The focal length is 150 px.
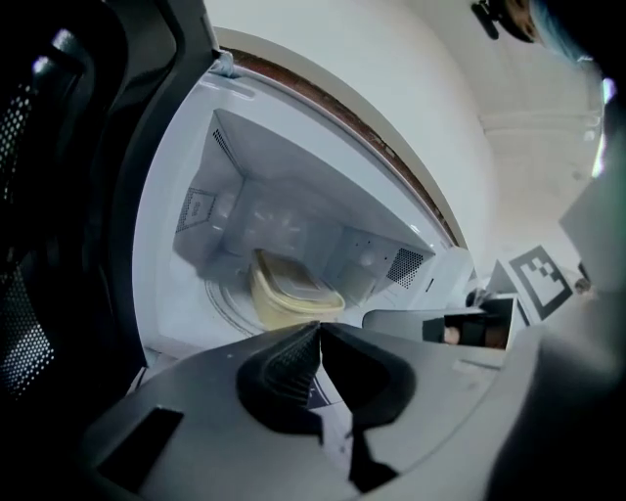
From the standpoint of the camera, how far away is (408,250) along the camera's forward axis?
21.6 centimetres

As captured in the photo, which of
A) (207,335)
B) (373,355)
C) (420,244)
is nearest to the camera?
(373,355)

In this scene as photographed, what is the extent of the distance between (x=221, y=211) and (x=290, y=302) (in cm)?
24.4

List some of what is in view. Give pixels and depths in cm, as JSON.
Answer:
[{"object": "yellowish lidded food container", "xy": [289, 293], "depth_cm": 15.1}]

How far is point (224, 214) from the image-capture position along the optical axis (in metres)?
0.279

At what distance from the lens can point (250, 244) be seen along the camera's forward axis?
343mm

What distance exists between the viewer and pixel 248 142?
97 millimetres

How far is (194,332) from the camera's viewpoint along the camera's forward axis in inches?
4.06

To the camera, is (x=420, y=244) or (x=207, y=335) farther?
(x=420, y=244)

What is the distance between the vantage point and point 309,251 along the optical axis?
39.6 centimetres

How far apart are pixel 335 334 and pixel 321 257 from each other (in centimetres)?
32.4

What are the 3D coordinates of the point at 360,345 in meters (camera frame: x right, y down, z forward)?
(0.024, 0.050, 0.067)

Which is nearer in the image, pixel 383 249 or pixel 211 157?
pixel 211 157

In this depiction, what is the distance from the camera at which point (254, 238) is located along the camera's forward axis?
13.54 inches

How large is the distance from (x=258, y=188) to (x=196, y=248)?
19.1cm

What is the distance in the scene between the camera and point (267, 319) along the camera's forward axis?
0.150 m

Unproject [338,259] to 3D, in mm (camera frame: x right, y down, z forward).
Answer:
(62, 25, 369)

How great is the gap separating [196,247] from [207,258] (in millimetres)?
35
